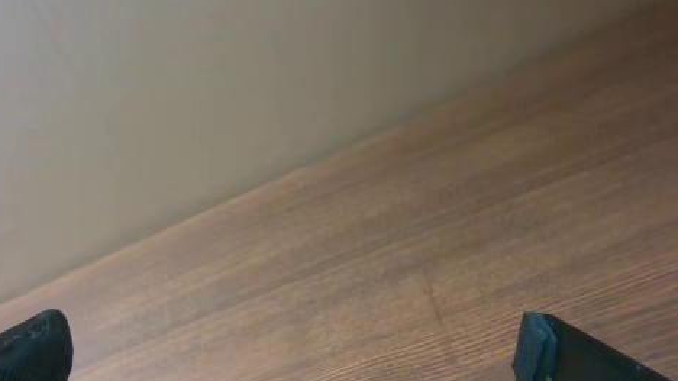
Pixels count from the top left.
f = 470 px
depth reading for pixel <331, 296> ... 0.399 meters
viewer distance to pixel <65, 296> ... 0.602 meters
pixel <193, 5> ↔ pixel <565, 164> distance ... 0.436 meters
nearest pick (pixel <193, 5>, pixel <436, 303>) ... Pixel <436, 303>
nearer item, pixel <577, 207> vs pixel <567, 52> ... Pixel <577, 207>
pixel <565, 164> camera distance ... 0.419 meters
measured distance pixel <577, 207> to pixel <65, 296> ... 0.603 meters
